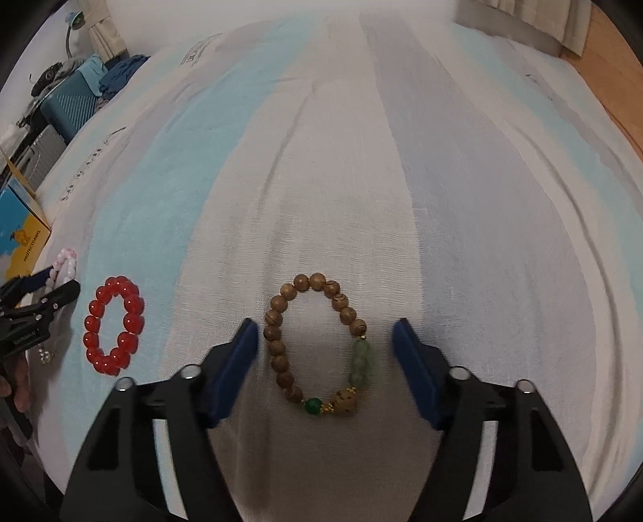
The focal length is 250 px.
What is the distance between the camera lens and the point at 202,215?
0.160 meters

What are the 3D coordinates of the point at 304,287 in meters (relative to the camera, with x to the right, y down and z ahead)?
(-0.012, 0.013, 0.124)

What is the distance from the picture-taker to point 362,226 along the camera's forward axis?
14.3 centimetres

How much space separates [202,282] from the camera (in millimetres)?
133

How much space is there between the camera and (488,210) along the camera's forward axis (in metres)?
0.146

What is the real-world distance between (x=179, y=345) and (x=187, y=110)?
0.345 m

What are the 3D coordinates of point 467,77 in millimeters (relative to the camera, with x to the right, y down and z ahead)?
(249, -330, 298)

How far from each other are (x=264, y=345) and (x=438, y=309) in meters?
0.089

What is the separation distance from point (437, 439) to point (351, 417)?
44mm

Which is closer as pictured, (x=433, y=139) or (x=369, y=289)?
(x=369, y=289)

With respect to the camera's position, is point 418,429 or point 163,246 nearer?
point 418,429

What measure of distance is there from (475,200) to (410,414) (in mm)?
143

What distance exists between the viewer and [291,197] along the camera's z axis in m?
0.159

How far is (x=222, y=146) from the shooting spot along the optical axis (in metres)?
0.207

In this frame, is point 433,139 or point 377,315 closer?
point 377,315

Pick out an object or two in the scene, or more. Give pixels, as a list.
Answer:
- teal suitcase (68, 105)
- wooden bead bracelet (277, 348)

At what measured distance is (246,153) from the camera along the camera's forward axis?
0.195 meters

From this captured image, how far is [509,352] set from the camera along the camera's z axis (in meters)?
0.101
